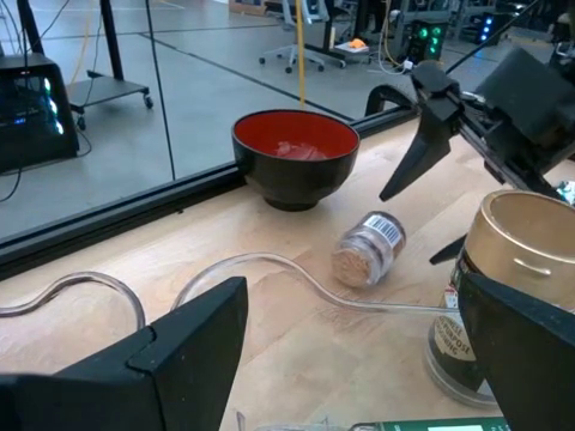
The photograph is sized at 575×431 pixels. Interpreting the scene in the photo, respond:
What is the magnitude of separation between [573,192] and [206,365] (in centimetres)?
44.6

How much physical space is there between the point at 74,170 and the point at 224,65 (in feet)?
6.945

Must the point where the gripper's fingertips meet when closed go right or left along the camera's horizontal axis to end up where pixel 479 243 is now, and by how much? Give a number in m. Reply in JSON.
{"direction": "right", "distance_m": 0.069}

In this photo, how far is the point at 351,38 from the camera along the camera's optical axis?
165.73 inches

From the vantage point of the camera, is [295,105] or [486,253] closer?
[486,253]

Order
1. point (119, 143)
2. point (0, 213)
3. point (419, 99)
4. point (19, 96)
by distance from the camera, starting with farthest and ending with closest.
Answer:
point (119, 143) > point (19, 96) > point (0, 213) > point (419, 99)

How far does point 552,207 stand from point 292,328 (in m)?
0.161

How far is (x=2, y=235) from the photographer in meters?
1.608

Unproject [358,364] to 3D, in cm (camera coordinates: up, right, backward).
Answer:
(-8.9, 4.3, -22.7)

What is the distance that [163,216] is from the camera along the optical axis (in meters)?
0.336

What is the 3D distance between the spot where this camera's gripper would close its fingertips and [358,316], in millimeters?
160

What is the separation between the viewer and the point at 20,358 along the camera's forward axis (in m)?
0.221

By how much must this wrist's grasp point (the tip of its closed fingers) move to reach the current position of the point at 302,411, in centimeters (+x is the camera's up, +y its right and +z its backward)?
(-8.3, -1.0, -9.4)

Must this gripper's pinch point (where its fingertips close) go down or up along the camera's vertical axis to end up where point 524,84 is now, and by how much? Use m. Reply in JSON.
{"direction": "up", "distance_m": 0.092}

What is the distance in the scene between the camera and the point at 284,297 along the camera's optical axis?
0.886 feet

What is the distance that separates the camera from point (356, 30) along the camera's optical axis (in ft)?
13.727

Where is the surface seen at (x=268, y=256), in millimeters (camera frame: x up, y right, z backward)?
(-32, -14, -303)

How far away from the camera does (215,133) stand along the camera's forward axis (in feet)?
8.181

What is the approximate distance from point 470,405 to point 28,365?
0.243 meters

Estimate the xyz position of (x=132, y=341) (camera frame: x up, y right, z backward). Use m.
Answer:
(-0.022, -0.027, -0.070)

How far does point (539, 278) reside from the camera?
0.496ft

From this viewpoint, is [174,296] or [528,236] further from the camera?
[174,296]

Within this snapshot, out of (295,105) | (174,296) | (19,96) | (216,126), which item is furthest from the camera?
(295,105)

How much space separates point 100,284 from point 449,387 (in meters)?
0.232

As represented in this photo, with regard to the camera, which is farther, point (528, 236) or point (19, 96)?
point (19, 96)

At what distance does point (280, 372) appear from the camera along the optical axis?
0.725ft

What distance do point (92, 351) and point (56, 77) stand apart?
219.8 centimetres
